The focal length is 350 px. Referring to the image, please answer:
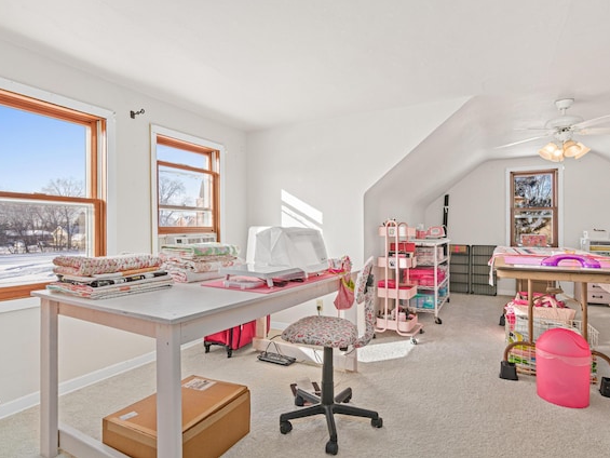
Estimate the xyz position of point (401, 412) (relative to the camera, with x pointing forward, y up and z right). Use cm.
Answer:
(219, -115, 61)

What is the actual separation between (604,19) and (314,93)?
198cm

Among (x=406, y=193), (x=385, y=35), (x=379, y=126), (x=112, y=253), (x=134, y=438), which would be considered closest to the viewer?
(x=134, y=438)

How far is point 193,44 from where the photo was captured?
2247 millimetres

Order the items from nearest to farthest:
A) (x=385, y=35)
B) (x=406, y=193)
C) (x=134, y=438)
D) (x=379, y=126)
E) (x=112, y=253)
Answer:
(x=134, y=438) < (x=385, y=35) < (x=112, y=253) < (x=379, y=126) < (x=406, y=193)

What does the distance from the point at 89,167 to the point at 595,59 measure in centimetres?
385

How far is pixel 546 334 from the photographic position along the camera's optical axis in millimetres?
2352

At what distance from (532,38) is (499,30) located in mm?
260

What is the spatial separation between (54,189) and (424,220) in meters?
5.57

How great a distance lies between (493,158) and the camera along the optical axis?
582cm

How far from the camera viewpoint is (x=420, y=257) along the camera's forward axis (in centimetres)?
432

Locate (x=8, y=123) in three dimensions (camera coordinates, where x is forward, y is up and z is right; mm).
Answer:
(2411, 708, -1991)

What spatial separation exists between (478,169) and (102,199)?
575cm

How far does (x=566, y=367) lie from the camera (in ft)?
7.25

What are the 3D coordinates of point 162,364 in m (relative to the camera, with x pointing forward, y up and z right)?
(1.28, -0.49, -0.51)

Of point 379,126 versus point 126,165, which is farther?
point 379,126

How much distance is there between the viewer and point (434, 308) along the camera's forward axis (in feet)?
13.5

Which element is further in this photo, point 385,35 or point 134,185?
point 134,185

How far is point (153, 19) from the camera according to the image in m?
1.99

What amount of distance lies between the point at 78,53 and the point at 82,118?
54 centimetres

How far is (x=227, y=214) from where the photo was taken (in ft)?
13.4

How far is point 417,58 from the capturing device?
2434 millimetres
